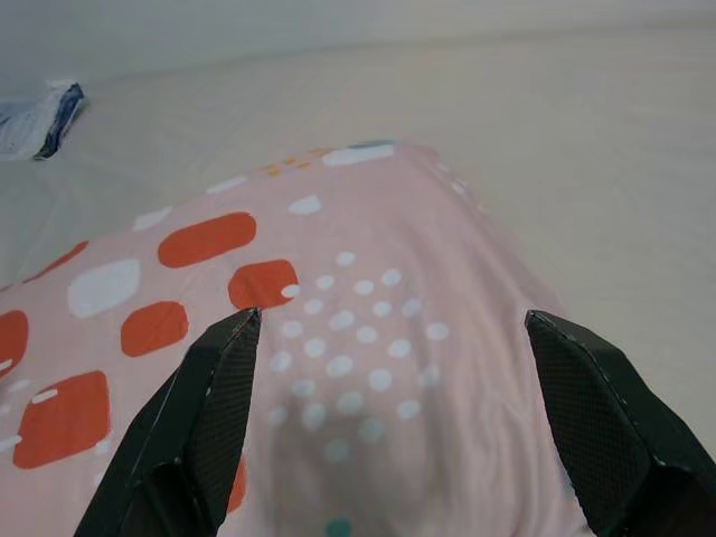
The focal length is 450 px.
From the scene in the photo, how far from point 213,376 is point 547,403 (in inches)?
2.90

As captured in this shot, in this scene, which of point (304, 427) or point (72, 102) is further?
point (72, 102)

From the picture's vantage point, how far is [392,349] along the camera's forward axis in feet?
0.90

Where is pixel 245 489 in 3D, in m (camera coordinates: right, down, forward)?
(-0.063, 0.124, 0.248)

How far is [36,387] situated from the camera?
286 millimetres

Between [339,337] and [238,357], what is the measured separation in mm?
189

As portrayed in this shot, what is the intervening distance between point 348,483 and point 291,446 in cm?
3.8

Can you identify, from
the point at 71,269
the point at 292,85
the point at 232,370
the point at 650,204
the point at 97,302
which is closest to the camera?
the point at 232,370

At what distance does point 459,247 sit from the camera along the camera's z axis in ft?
1.03

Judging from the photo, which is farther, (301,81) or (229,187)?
(301,81)

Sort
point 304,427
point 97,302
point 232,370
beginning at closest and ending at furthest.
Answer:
point 232,370 < point 304,427 < point 97,302

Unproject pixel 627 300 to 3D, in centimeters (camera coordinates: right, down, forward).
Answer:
(26.7, 3.6, 45.0)

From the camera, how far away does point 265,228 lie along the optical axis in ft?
1.12

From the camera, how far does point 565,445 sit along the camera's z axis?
93 mm

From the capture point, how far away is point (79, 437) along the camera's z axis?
26.3cm

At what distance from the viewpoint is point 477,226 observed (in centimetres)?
33.2

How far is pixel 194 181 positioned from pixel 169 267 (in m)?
0.35

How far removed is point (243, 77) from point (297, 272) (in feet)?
1.99

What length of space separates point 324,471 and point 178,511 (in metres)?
0.20

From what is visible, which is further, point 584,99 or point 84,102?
point 84,102

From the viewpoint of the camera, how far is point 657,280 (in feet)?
1.51

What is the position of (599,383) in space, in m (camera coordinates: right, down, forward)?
(0.042, 0.021, 0.079)

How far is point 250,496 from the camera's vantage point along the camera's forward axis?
247 mm
